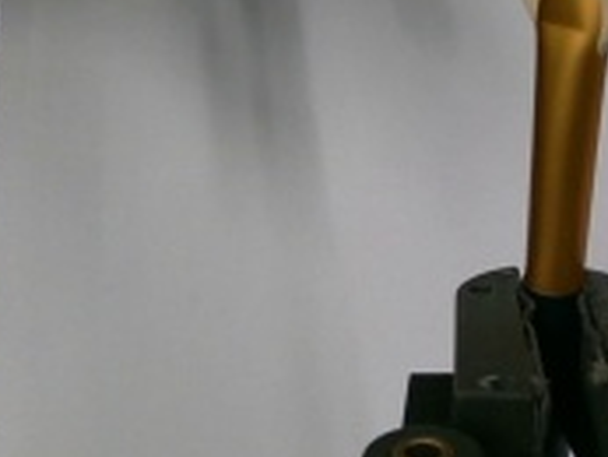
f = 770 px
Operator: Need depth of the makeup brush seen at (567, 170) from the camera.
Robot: Approximately 84 mm
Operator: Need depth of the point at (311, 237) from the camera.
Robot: Approximately 269 mm
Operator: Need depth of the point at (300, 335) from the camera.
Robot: Approximately 252 mm
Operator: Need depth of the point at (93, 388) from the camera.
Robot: Approximately 262 mm
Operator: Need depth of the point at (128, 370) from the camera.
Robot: Approximately 262 mm
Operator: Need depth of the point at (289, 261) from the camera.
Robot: Approximately 267 mm
